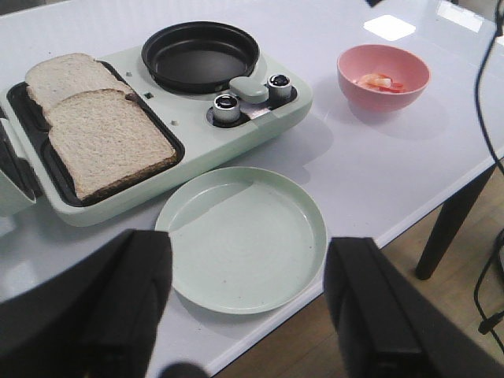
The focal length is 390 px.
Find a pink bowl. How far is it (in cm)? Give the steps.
Location: (365, 59)
Opposite edges: (339, 77), (429, 77)
Apparent span = 429 − 339 = 90 px
Real span ≈ 12.9 cm
Depth = focal length × real span ÷ apparent span = 390 × 12.9 ÷ 90 = 55.9 cm
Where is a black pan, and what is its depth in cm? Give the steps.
Location: (190, 57)
Opposite edges: (142, 57), (257, 57)
Apparent span = 257 − 142 = 115 px
Real span ≈ 16.3 cm
Depth = focal length × real span ÷ apparent span = 390 × 16.3 ÷ 115 = 55.3 cm
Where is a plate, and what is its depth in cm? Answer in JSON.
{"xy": [244, 226], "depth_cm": 43.7}
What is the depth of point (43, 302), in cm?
7.4
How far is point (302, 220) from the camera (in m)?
0.443
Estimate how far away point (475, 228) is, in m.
1.413
